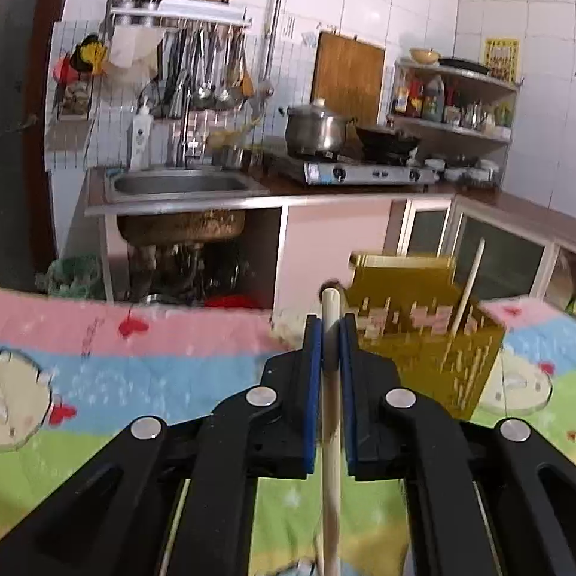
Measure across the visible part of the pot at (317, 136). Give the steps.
Real size: about 23.7 cm
Edges: (285, 127), (346, 126)
Apparent size = sqrt((346 - 285)^2 + (127 - 126)^2) = 61 px
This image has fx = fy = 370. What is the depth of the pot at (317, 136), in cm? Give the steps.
Distance = focal length * real size / apparent size = 370 * 23.7 / 61 = 143.8 cm
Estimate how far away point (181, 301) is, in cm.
134.3
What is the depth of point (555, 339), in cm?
49.2
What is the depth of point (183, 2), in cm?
118.5
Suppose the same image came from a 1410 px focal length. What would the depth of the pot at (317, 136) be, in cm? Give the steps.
Distance = focal length * real size / apparent size = 1410 * 23.7 / 61 = 547.8 cm
